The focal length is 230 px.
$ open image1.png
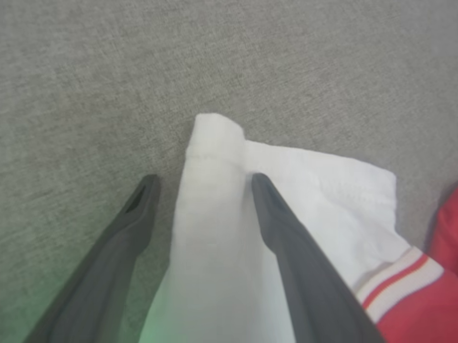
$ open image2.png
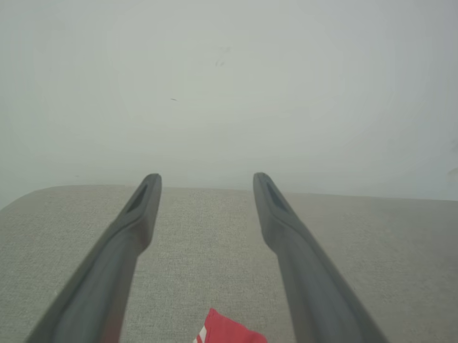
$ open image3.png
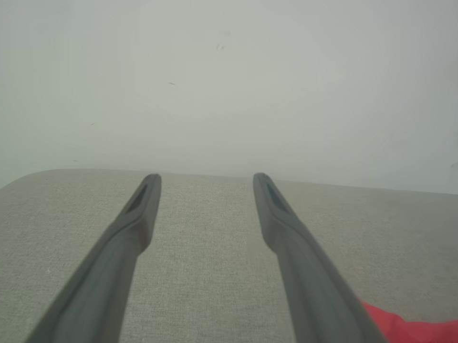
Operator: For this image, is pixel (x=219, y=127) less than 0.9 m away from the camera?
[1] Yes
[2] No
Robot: 1
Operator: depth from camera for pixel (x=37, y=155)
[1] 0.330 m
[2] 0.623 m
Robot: 2
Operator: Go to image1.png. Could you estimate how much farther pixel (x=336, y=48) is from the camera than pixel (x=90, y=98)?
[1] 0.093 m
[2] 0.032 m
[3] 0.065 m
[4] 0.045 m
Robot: 4
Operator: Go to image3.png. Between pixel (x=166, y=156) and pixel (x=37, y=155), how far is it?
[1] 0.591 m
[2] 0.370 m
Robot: 2
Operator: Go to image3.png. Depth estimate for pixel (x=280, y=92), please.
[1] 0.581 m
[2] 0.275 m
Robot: 1
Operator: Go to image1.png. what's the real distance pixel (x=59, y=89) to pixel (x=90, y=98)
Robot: 0.013 m
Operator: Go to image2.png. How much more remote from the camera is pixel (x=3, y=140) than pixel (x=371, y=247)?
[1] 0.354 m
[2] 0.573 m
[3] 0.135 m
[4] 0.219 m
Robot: 4
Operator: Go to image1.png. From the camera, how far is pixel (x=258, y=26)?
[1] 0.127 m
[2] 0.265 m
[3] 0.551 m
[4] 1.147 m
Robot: 1
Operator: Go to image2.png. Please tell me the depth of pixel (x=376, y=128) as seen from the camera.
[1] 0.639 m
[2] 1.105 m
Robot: 1
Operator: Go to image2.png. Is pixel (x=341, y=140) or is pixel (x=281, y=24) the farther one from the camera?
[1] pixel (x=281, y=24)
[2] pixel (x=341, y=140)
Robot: 2
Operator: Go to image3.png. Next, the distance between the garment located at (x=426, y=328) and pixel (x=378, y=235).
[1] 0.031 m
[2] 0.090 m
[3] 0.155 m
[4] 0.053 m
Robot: 3
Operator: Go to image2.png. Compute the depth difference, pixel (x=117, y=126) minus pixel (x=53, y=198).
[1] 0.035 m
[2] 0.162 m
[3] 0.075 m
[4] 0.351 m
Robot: 2
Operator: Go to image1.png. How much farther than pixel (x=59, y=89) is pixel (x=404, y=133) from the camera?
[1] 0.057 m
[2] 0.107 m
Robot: 1
